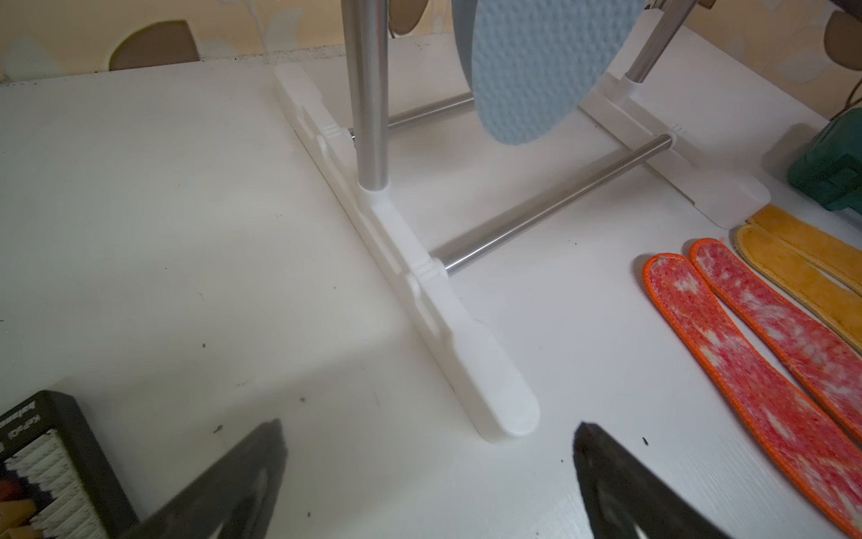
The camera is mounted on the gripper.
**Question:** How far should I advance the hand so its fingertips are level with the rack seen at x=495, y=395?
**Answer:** 2.7in

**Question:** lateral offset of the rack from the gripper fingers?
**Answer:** right: 1.6in

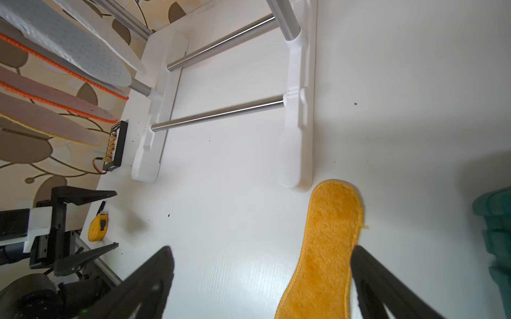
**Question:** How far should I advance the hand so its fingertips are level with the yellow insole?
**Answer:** 2.0in

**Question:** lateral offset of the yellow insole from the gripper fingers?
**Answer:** right: 2.4in

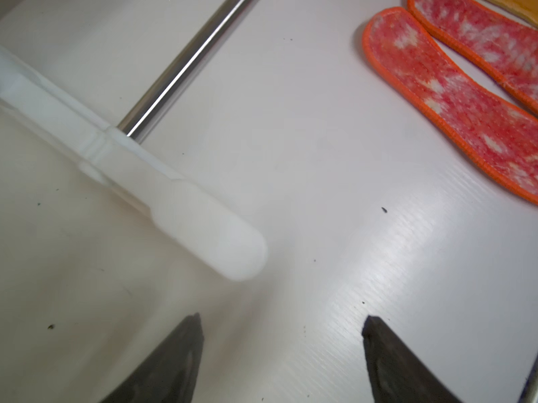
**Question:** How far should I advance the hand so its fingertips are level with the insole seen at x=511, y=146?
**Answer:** 5.3in

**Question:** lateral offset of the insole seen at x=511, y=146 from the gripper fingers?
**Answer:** right: 7.9in

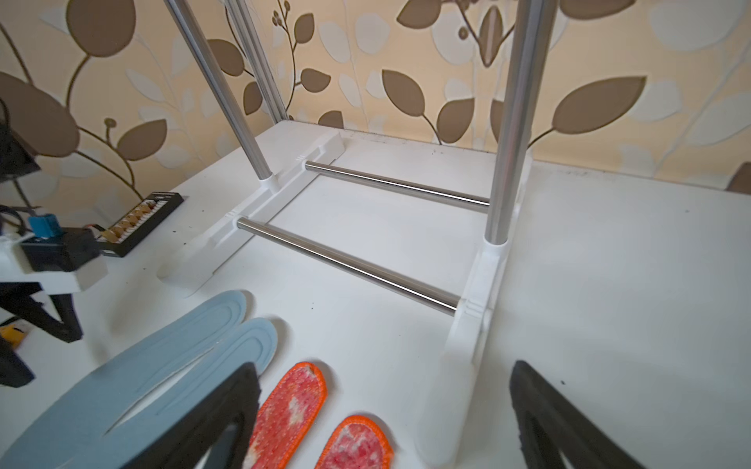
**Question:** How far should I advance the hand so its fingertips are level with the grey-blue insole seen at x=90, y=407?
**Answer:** 4.2in

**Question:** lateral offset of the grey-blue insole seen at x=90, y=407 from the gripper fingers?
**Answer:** left: 12.3in

